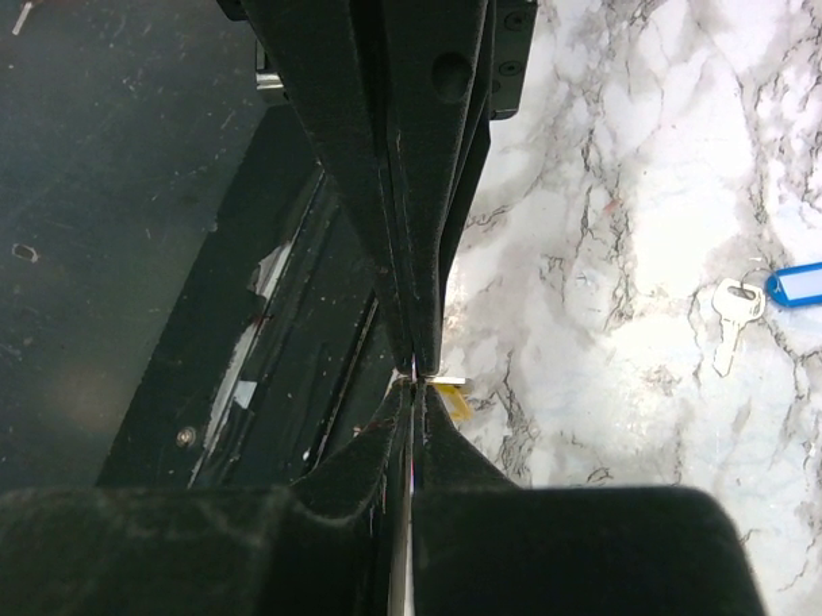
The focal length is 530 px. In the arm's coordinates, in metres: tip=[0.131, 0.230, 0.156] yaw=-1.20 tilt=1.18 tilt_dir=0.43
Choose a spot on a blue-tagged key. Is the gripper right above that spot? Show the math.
Blue-tagged key: pixel (821, 283)
Where the gripper would land: (465, 444)
Offset right in the image ≈ 0.192 m
Offset up in the image ≈ 0.078 m
Image right, in the arm's axes = (cos(yaw), sin(yaw)) = (cos(-1.20), sin(-1.20)) = (0.362, -0.932)
Image up, in the arm's axes = (-sin(yaw), cos(yaw)) = (0.932, 0.362)
Move = offset right · image right + offset up · image up = 0.192 · (0.362, -0.932) + 0.078 · (0.932, 0.362) = (0.142, -0.151) m
Goal = tip + move = (0.131, 0.230) + (0.142, -0.151) = (0.273, 0.079) m
Distance to move = √(0.142² + (-0.151)²) = 0.207 m
Lined up (within 0.02 m)? 0.207 ≥ 0.02, so no
